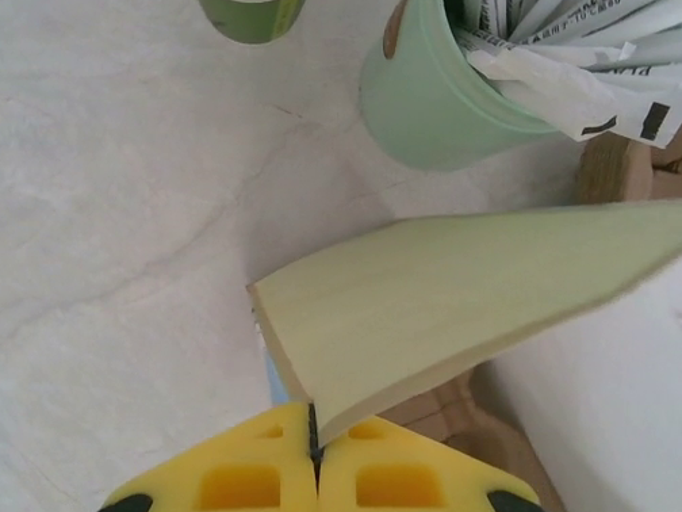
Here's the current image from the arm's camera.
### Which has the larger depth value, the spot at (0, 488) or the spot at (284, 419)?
spot at (0, 488)

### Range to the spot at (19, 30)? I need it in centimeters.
31.8

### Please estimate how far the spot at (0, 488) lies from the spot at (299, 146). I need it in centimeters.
28.9

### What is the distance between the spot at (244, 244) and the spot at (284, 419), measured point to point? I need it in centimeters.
26.9

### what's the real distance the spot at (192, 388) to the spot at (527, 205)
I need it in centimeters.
25.9

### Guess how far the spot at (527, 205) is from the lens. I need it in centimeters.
37.6

